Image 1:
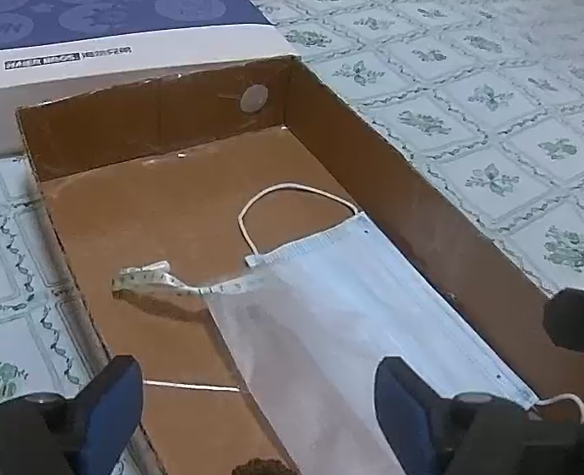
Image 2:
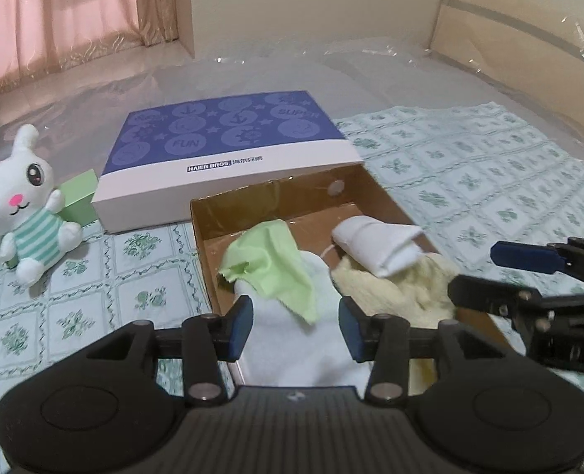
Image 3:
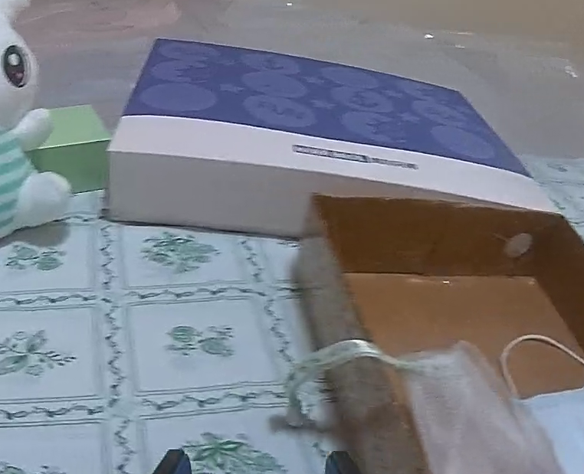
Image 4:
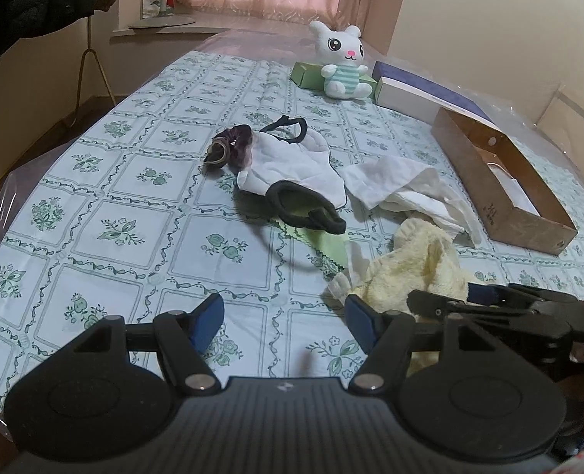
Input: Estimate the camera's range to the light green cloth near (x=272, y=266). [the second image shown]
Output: The light green cloth near (x=272, y=266) has a depth from the camera of 30.0 cm.
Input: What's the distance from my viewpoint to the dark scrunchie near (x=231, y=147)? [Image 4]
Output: The dark scrunchie near (x=231, y=147) has a depth from the camera of 29.8 cm.
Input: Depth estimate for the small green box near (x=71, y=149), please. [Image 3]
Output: Judging by eye, the small green box near (x=71, y=149) is 40.6 cm from the camera.
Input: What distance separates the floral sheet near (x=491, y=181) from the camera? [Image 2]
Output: Along the camera's viewing axis, the floral sheet near (x=491, y=181) is 46.6 cm out.
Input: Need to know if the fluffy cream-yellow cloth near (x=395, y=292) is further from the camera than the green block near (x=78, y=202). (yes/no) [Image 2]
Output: no
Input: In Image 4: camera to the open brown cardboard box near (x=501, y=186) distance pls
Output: The depth at the open brown cardboard box near (x=501, y=186) is 33.0 cm.
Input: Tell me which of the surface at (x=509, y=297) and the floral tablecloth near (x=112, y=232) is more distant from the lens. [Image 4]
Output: Looking at the surface at (x=509, y=297) and the floral tablecloth near (x=112, y=232), the one further back is the floral tablecloth near (x=112, y=232).
